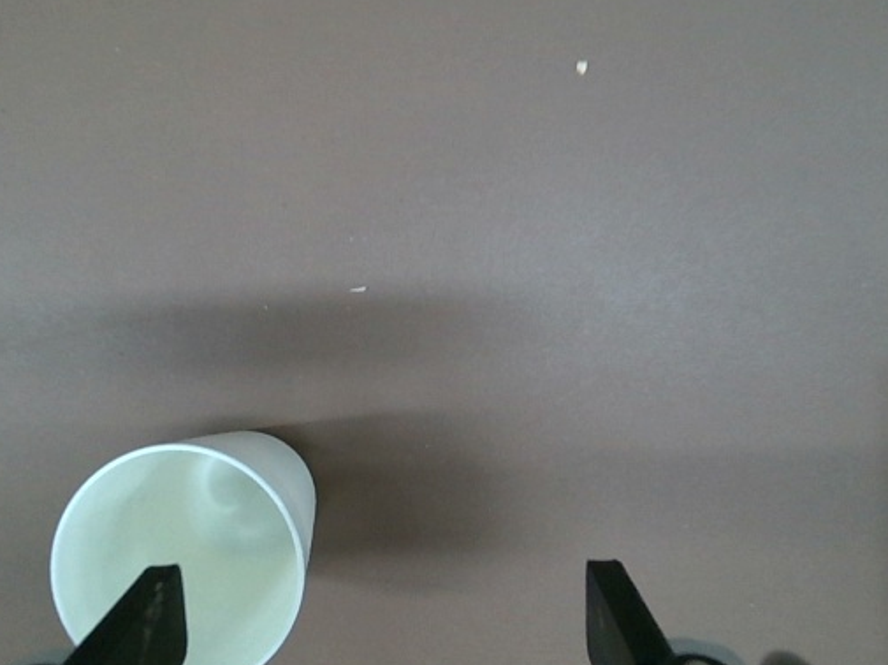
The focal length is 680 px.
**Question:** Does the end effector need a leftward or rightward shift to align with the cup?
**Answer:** left

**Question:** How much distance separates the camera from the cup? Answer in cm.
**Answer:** approx. 28.4 centimetres

